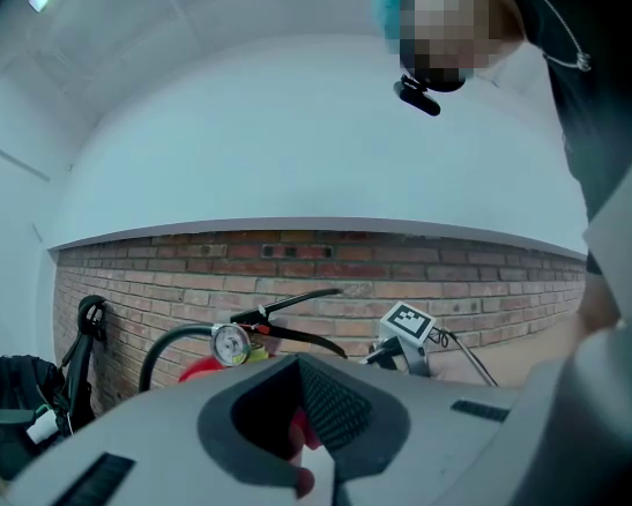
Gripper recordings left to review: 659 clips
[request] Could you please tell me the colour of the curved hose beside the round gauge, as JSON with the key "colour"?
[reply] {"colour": "black"}
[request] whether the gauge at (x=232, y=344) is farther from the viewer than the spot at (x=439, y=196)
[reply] no
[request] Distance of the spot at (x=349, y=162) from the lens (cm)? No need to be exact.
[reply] 46 centimeters
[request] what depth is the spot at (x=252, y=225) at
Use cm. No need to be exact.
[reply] 49 centimeters
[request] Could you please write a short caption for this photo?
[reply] A gripper faces a brick wall with a round gauge in front of it, while a person leans in from the right.
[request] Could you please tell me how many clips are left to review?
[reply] 659 clips
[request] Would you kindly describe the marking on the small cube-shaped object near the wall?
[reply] A black-and-white square marker
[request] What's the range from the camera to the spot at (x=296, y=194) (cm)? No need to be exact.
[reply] 44 centimeters
